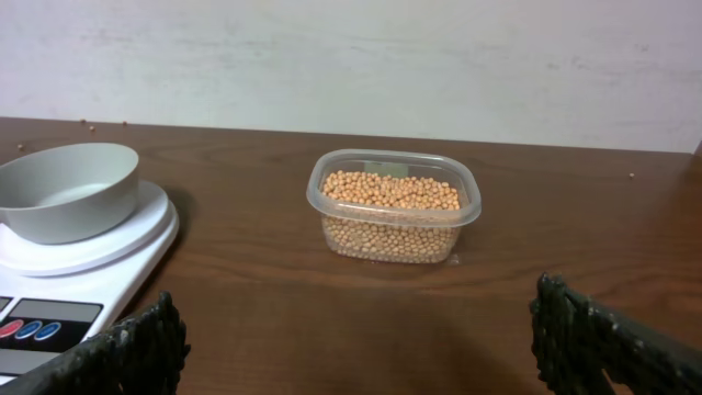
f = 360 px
### Scanning the photo from its left edge to its right, does the centre come after or before the white scale at column 69, row 283?
After.

### Would pulling the white scale at column 69, row 283 to the right bring it closer to the centre of the photo?
Yes.

